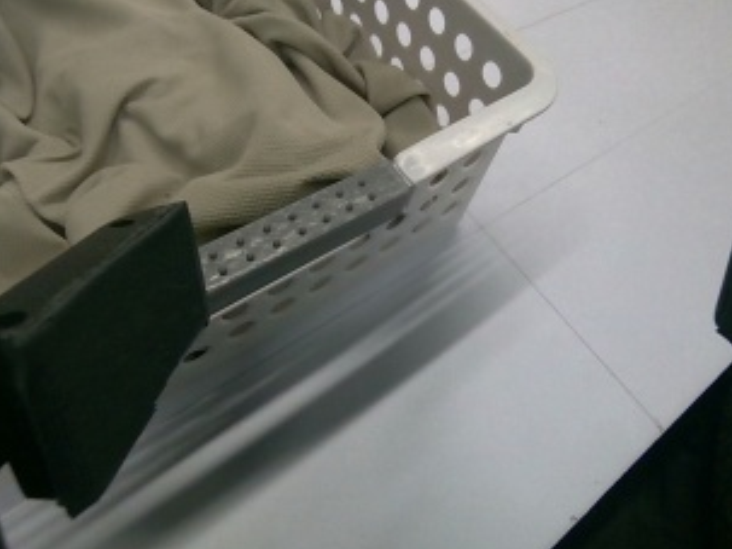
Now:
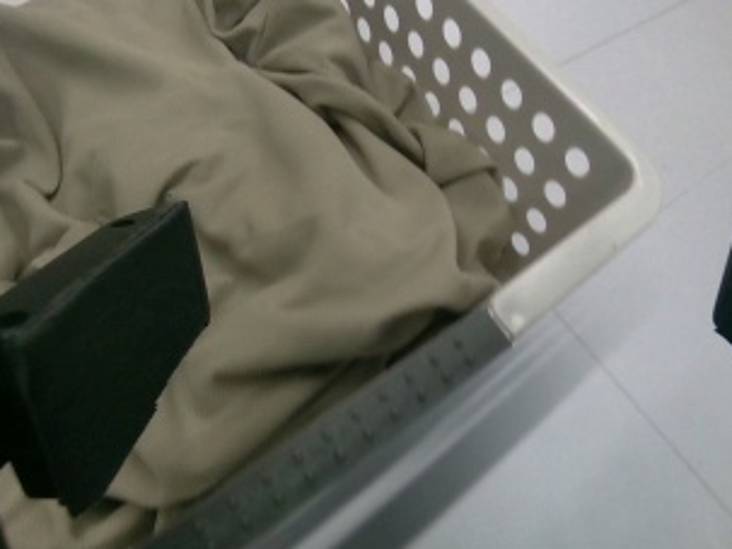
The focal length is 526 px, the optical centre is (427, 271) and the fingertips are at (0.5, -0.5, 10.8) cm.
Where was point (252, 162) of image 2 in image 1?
[208, 84]
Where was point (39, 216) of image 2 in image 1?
[11, 131]
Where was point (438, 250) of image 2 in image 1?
[363, 136]
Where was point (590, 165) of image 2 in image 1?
[502, 75]
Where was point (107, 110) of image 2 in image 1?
[78, 42]
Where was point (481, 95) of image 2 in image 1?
[414, 27]
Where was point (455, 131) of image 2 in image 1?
[395, 66]
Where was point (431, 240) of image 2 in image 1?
[358, 133]
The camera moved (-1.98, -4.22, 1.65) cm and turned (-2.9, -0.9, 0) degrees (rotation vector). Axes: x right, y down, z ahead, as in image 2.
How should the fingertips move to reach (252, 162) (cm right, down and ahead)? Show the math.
Same point in image 1: (208, 84)
Lens distortion: small
Corrected for the turn = (208, 84) rotated by (2.9, 0.9, 0) degrees = (213, 55)
Shift in y = 55 - 162 = -107 px
Pixels from centre = 55 - 271 = -216 px
Depth = (focal length × move down - pixels from centre × move ahead) / shift = (526 × (-4.22) - (-216) × 1.65) / (-107) = (-2219.72 - (-356.4)) / (-107) = -1863.32 / (-107) = 17.4 cm
Right of the camera = (x - centre x) × depth / focal length = (252 - 427) × 17.4 / 526 = -5.8 cm
Down from the camera = (y - centre y) × depth / focal length = (162 - 271) × 17.4 / 526 = -3.6 cm
Offset = (right, down, depth) - fingertips = (-5.8, -3.6, 17.4) - (0.5, -0.5, 10.8) = (-6.3, -3.1, 6.6) cm
Between the fingers? no
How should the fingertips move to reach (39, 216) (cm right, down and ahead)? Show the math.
Same point in image 1: (11, 131)
Lens distortion: small
Corrected for the turn = (11, 131) rotated by (2.9, 0.9, 0) degrees = (18, 104)
Shift in y = 104 - 216 = -112 px
Pixels from centre = 104 - 271 = -167 px
Depth = (focal length × move down - pixels from centre × move ahead) / shift = (526 × (-4.22) - (-167) × 1.65) / (-112) = (-2219.72 - (-275.55)) / (-112) = -1944.17 / (-112) = 17.4 cm
Right of the camera = (x - centre x) × depth / focal length = (39 - 427) × 17.4 / 526 = -12.8 cm
Down from the camera = (y - centre y) × depth / focal length = (216 - 271) × 17.4 / 526 = -1.8 cm
Offset = (right, down, depth) - fingertips = (-12.8, -1.8, 17.4) - (0.5, -0.5, 10.8) = (-13.3, -1.3, 6.6) cm
Between the fingers? no
